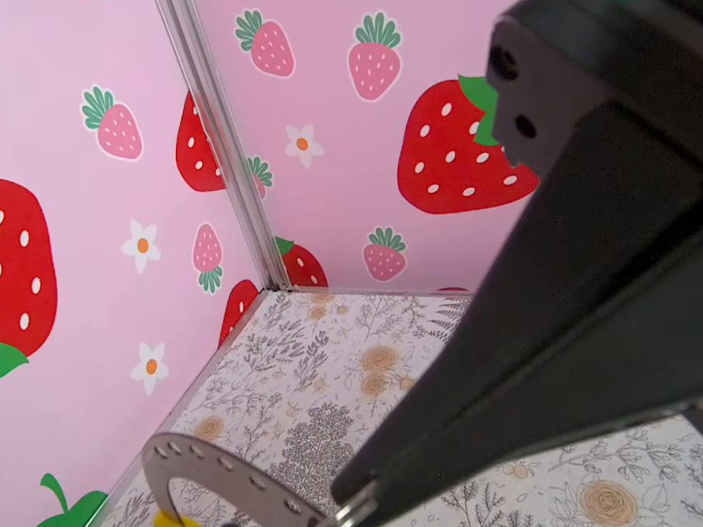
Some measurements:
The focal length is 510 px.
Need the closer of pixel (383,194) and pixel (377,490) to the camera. pixel (377,490)
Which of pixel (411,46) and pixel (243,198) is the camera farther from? pixel (243,198)
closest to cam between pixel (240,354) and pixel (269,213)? pixel (240,354)
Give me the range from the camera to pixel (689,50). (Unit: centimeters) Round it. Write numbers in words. ten centimetres
